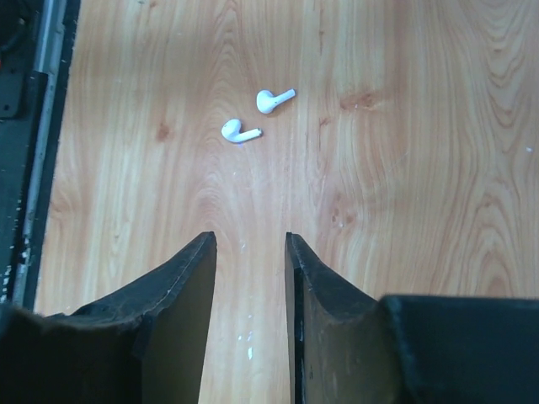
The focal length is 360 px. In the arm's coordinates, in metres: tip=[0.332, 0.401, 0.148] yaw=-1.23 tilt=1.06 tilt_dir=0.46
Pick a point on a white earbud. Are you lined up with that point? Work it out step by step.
White earbud: pixel (232, 134)
Where the gripper would land, going straight down: (291, 251)
Offset right in the image ≈ -0.045 m
Offset up in the image ≈ 0.095 m
Image right, in the arm's axes = (cos(yaw), sin(yaw)) = (cos(-1.23), sin(-1.23)) = (0.334, -0.942)
Image up, in the arm's axes = (-sin(yaw), cos(yaw)) = (0.942, 0.334)
Move = offset right · image right + offset up · image up = -0.045 · (0.334, -0.942) + 0.095 · (0.942, 0.334) = (0.074, 0.074) m
Target = tip + move = (0.332, 0.401) + (0.074, 0.074) = (0.406, 0.475) m
Length of the move = √(0.074² + 0.074²) = 0.105 m
Lined up (within 0.02 m)? 0.105 ≥ 0.02, so no
